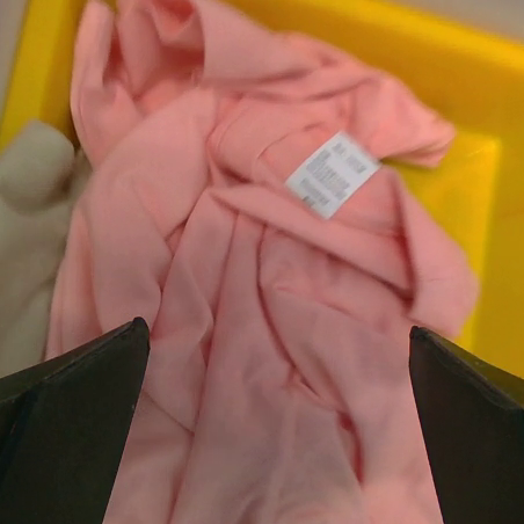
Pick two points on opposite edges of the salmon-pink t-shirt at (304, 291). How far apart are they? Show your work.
Actual size ≈ 17.9 cm
Edges: (60, 269), (473, 307)
Apparent size = √((473 - 60)² + (307 - 269)²) = 415 px
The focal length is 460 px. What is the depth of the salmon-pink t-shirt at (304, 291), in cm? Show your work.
Distance from the camera = focal length · actual size / apparent size = 460 · 17.9 / 415 = 19.8 cm
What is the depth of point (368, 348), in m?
0.20
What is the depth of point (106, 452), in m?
0.12
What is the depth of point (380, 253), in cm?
20.5
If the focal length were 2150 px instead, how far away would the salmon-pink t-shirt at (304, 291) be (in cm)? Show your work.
Distance from the camera = focal length · actual size / apparent size = 2150 · 17.9 / 415 = 92.7 cm
